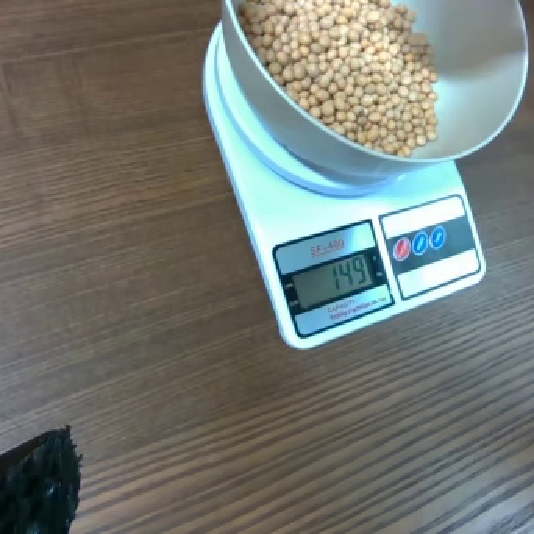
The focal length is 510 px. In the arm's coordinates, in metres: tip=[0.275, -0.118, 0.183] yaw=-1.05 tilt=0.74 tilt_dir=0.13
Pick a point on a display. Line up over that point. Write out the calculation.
Display: at (339, 278)
Where the gripper would land: (205, 415)
Error right in the image ≈ 0.072 m
Error up in the image ≈ 0.080 m
Image right, in the arm's axes = (cos(yaw), sin(yaw)) = (cos(-1.05), sin(-1.05)) = (0.498, -0.867)
Image up, in the arm's axes = (-sin(yaw), cos(yaw)) = (0.867, 0.498)
Move = error right × image right + error up × image up = 0.072 × (0.498, -0.867) + 0.080 × (0.867, 0.498) = (0.105, -0.023) m
New position = tip + move = (0.275, -0.118) + (0.105, -0.023) = (0.380, -0.141) m
Length of the move = √(0.105² + (-0.023)²) = 0.107 m
Lined up to begin with (within 0.02 m)? 0.107 ≥ 0.02, so no
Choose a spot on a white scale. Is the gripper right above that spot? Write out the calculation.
White scale: at (370, 255)
Where the gripper would land: (205, 415)
Error right in the image ≈ 0.093 m
Error up in the image ≈ 0.095 m
Image right, in the arm's axes = (cos(yaw), sin(yaw)) = (cos(-1.05), sin(-1.05)) = (0.498, -0.867)
Image up, in the arm's axes = (-sin(yaw), cos(yaw)) = (0.867, 0.498)
Move = error right × image right + error up × image up = 0.093 × (0.498, -0.867) + 0.095 × (0.867, 0.498) = (0.129, -0.033) m
New position = tip + move = (0.275, -0.118) + (0.129, -0.033) = (0.404, -0.151) m
Length of the move = √(0.129² + (-0.033)²) = 0.133 m
Lined up (within 0.02 m)? 0.133 ≥ 0.02, so no
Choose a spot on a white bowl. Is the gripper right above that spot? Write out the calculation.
White bowl: at (473, 28)
Where the gripper would land: (205, 415)
Error right in the image ≈ 0.136 m
Error up in the image ≈ 0.224 m
Image right, in the arm's axes = (cos(yaw), sin(yaw)) = (cos(-1.05), sin(-1.05)) = (0.498, -0.867)
Image up, in the arm's axes = (-sin(yaw), cos(yaw)) = (0.867, 0.498)
Move = error right × image right + error up × image up = 0.136 × (0.498, -0.867) + 0.224 × (0.867, 0.498) = (0.262, -0.006) m
New position = tip + move = (0.275, -0.118) + (0.262, -0.006) = (0.537, -0.124) m
Length of the move = √(0.262² + (-0.006)²) = 0.262 m
Lined up (within 0.02 m)? 0.262 ≥ 0.02, so no
